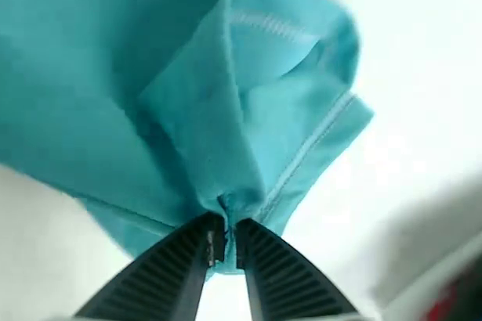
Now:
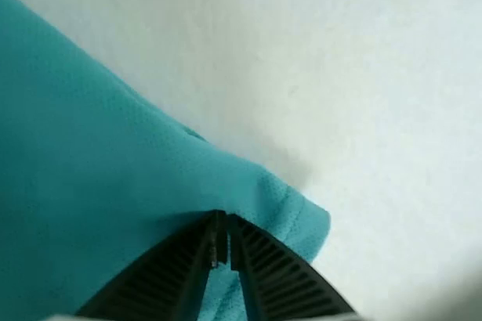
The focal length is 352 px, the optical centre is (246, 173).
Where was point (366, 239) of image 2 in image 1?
[405, 132]
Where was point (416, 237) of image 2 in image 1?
[446, 134]
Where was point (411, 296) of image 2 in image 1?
[434, 183]
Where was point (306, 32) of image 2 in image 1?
out of view
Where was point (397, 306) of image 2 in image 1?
[422, 190]
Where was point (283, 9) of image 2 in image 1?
out of view
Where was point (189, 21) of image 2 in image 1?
out of view
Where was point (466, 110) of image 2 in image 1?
out of view
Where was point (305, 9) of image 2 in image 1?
out of view
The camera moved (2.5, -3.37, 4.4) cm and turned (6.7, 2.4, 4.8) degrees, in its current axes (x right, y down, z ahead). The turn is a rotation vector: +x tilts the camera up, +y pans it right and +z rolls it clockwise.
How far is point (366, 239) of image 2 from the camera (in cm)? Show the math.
Match in image 1: (405, 132)
Lens distortion: small
Corrected for the turn = (405, 132) rotated by (-6.7, -2.4, -4.8) degrees = (384, 161)
Parallax in y = 161 − 239 = -78 px
Pixels from centre = 161 − 173 = -12 px
Depth = (focal length × move down − pixels from centre × move ahead) / parallax = (352 × (-3.37) − (-12) × 4.4) / (-78) = (-1186.24 − (-52.8)) / (-78) = -1133.44 / (-78) = 14.5 cm
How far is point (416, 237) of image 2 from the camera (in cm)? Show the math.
Match in image 1: (446, 134)
Lens distortion: small
Corrected for the turn = (446, 134) rotated by (-6.7, -2.4, -4.8) degrees = (423, 160)
Parallax in y = 160 − 237 = -77 px
Pixels from centre = 160 − 173 = -13 px
Depth = (focal length × move down − pixels from centre × move ahead) / parallax = (352 × (-3.37) − (-13) × 4.4) / (-77) = (-1186.24 − (-57.2)) / (-77) = -1129.04 / (-77) = 14.7 cm
